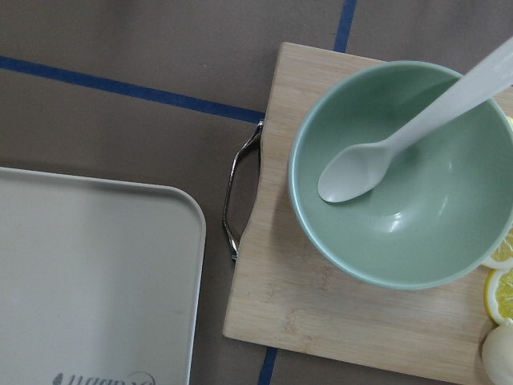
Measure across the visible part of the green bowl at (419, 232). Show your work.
Real span ≈ 13.4 cm
Edges: (400, 62), (400, 288)
Apparent span = 288 - 62 = 226 px
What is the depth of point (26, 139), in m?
0.308
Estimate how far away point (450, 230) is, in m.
0.244
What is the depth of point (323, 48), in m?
0.303
